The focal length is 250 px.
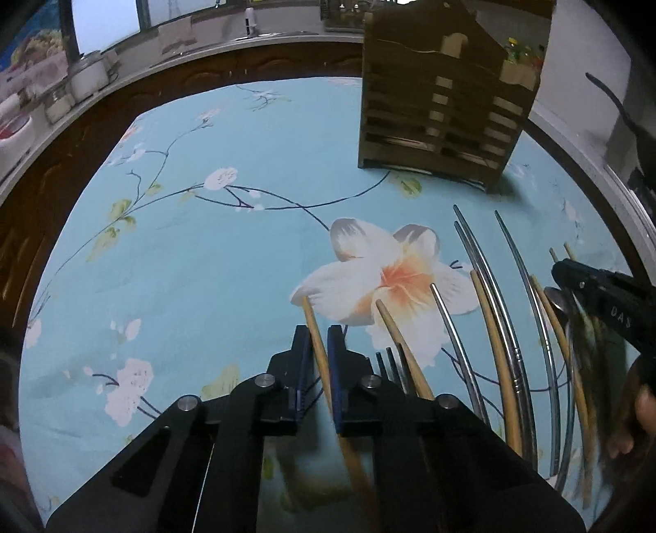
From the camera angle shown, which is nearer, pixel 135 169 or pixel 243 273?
pixel 243 273

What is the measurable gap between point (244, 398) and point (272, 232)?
0.116 metres

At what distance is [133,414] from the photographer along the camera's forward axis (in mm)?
97

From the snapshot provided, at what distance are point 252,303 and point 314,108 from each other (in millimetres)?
280

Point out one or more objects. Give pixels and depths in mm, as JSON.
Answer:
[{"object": "blue floral tablecloth", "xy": [213, 263], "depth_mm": 153}, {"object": "slatted wooden utensil holder", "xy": [443, 111], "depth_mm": 151}]

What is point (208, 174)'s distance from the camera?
0.678ft

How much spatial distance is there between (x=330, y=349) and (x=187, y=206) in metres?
0.160

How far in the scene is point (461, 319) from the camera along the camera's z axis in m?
0.131

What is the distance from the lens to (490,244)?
163mm

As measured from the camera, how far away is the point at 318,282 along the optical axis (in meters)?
0.146

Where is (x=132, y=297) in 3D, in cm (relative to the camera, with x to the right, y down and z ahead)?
(-12.4, 1.9, 13.8)

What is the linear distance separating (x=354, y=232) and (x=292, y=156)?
10.7 centimetres

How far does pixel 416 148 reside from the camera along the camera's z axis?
18.5 cm

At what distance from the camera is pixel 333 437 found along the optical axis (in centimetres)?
9.9

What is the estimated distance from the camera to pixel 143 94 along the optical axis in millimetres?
764

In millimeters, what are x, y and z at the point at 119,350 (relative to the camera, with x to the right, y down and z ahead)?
(-122, 50, 117)

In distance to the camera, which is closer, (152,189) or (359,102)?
(152,189)

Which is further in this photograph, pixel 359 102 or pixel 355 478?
pixel 359 102
